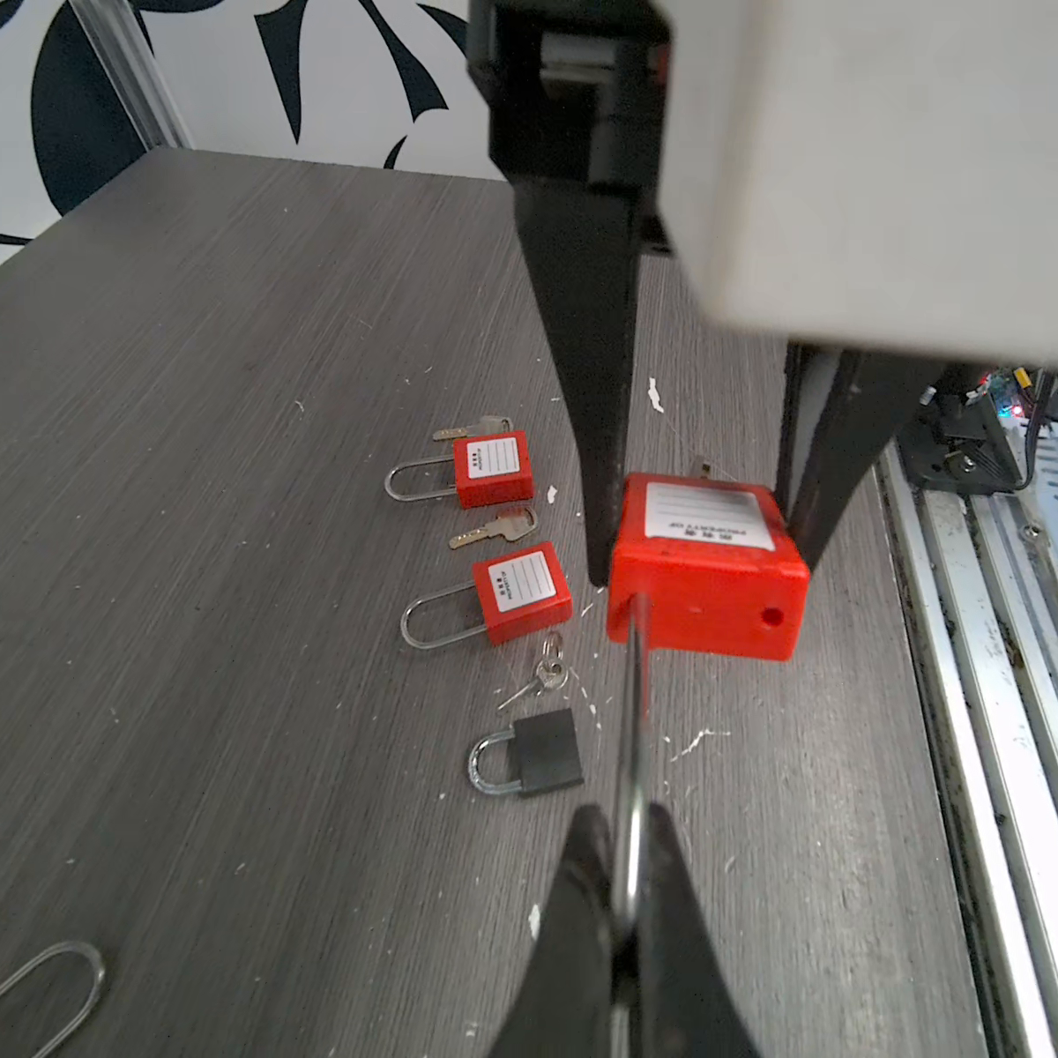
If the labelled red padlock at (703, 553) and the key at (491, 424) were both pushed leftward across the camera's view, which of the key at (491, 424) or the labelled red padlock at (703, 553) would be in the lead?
the key
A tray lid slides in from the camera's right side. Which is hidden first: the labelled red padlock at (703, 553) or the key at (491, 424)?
the labelled red padlock
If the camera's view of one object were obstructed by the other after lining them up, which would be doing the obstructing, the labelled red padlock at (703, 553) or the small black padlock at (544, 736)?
the labelled red padlock
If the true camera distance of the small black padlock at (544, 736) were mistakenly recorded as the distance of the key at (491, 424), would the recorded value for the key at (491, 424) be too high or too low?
too low
